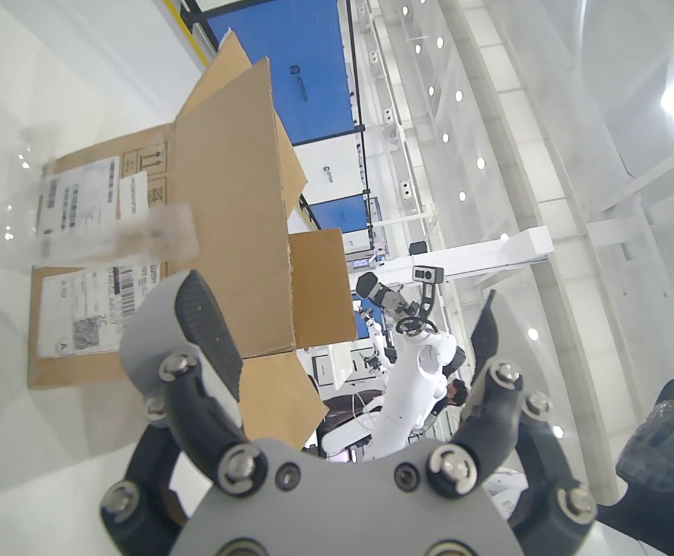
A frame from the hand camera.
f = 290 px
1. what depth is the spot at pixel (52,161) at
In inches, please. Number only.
11.9
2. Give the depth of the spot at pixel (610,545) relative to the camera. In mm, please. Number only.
293
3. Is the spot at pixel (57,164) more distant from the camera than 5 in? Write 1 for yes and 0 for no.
1
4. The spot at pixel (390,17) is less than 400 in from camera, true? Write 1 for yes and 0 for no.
1
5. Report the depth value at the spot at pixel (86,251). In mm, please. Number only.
258
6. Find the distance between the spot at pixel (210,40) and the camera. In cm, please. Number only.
207.8
